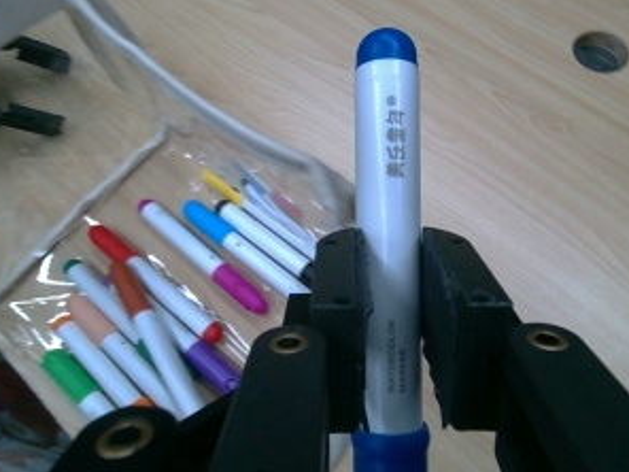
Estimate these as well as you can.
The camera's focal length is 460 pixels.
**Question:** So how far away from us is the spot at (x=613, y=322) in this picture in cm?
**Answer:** approximately 30.6 centimetres

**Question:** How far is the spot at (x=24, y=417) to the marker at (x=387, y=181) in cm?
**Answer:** approximately 34.7 centimetres

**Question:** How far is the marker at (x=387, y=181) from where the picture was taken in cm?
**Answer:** approximately 9.6 centimetres

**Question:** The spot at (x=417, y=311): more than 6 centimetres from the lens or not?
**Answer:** yes

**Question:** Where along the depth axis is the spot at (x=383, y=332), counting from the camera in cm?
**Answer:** approximately 9.6 centimetres

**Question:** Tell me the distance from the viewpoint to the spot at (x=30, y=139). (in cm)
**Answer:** approximately 42.0 centimetres

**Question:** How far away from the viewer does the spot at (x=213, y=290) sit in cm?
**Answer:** approximately 34.8 centimetres

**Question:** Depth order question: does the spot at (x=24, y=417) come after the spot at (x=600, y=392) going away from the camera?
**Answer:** yes

